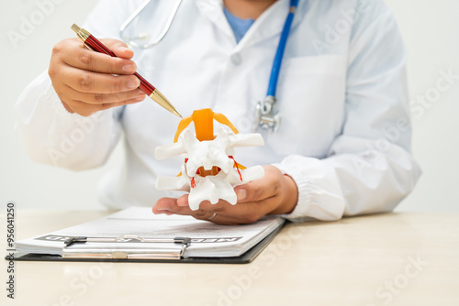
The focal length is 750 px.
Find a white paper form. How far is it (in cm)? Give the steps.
Pixel: (158, 229)
Edge pixels: (16, 244), (283, 222)
Apparent size = √((283 - 16)² + (244 - 222)²) = 268 px
Physical size ≈ 25.7 cm
Depth = focal length × physical size / apparent size = 750 × 25.7 / 268 = 71.9 cm
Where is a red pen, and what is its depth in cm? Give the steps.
Pixel: (143, 81)
Edge pixels: (72, 26), (181, 116)
Apparent size = √((181 - 72)² + (116 - 26)²) = 141 px
Physical size ≈ 13.8 cm
Depth = focal length × physical size / apparent size = 750 × 13.8 / 141 = 73.4 cm
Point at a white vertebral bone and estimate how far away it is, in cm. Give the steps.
Pixel: (207, 162)
Edge pixels: (158, 178), (263, 143)
Apparent size = √((263 - 158)² + (178 - 143)²) = 111 px
Physical size ≈ 10.2 cm
Depth = focal length × physical size / apparent size = 750 × 10.2 / 111 = 68.9 cm
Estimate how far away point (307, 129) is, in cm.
97.8
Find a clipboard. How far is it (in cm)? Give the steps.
Pixel: (143, 259)
Edge pixels: (8, 259), (281, 229)
Apparent size = √((281 - 8)² + (259 - 229)²) = 275 px
Physical size ≈ 23.7 cm
Depth = focal length × physical size / apparent size = 750 × 23.7 / 275 = 64.6 cm
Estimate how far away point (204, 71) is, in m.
0.990
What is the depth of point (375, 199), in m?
0.930
